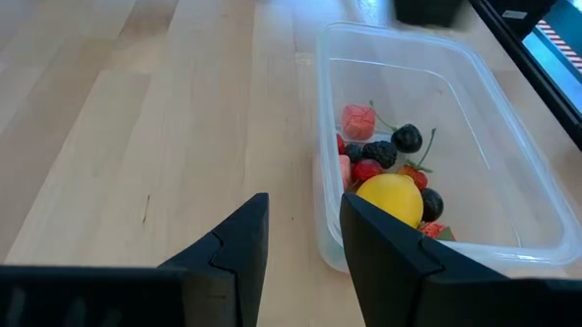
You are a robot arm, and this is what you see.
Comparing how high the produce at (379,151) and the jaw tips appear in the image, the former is higher.
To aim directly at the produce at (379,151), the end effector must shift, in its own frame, down.
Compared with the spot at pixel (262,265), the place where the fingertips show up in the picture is higher.
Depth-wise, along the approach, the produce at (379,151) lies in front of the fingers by 158 millimeters.
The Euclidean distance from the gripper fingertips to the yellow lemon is 142 millimeters.
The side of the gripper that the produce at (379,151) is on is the right.
